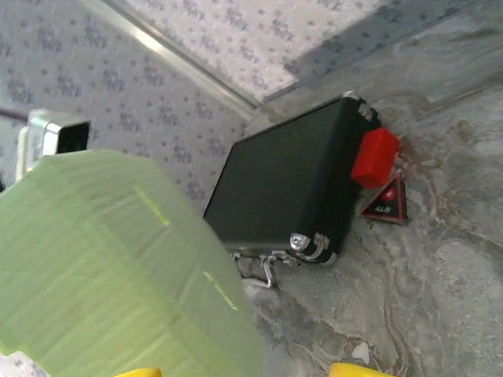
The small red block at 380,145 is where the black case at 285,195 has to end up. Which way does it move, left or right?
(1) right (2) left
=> (1)
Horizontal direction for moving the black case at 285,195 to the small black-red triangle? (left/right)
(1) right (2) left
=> (1)
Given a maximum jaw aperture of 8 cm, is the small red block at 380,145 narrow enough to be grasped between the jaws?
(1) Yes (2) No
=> (1)
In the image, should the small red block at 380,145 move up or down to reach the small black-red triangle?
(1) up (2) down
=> (2)
